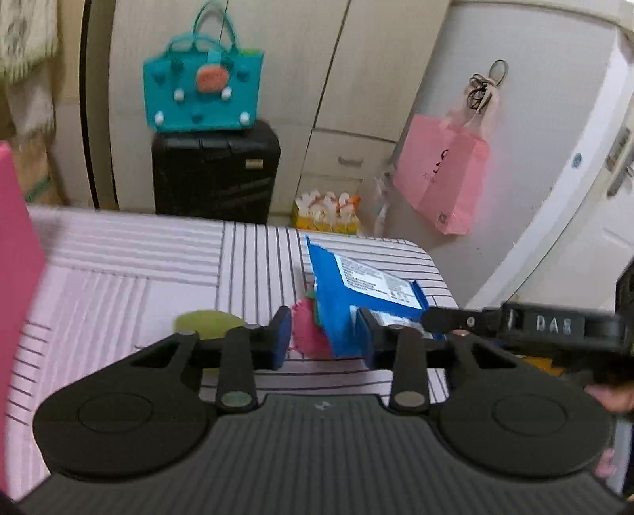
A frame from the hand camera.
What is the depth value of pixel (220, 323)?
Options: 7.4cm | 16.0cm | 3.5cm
16.0cm
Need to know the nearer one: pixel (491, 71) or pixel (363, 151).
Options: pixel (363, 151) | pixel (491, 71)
pixel (491, 71)
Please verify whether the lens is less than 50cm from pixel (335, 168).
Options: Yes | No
No
